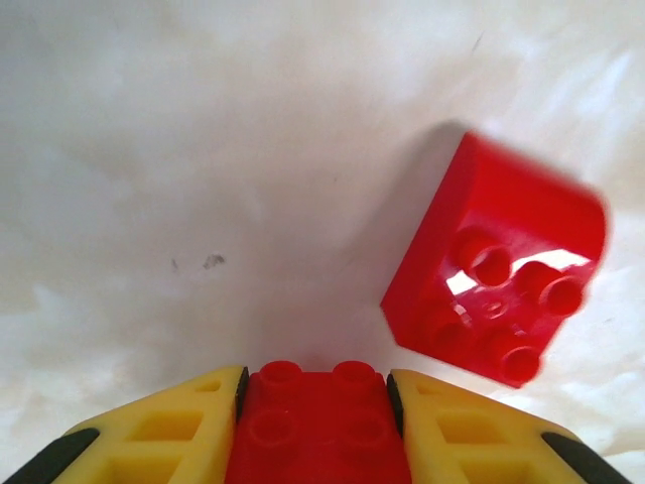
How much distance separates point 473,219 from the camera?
3.06 inches

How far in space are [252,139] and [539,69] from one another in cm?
6.6

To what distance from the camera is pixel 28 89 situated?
8.6cm

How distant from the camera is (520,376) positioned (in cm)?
8.3

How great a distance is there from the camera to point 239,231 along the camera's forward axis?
96 millimetres

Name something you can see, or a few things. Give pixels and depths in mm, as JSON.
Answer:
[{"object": "red brick", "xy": [317, 429], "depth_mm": 75}, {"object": "table", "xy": [202, 151], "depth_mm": 90}]

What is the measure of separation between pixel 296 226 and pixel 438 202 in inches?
1.32

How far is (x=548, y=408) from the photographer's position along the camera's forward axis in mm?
112

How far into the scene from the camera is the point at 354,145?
0.09 m

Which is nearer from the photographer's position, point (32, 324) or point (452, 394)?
point (452, 394)

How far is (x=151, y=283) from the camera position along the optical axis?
0.324 ft

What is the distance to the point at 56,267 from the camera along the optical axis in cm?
9.7

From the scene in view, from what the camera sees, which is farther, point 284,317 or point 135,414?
point 284,317

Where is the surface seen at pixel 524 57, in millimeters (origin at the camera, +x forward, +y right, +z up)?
(86, 46, 41)

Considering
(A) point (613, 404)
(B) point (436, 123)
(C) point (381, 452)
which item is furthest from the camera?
(A) point (613, 404)

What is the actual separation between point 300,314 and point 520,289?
5.1 cm

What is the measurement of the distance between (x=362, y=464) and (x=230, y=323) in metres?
0.05

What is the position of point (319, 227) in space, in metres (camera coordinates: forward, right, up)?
(0.096, 0.001, 0.004)
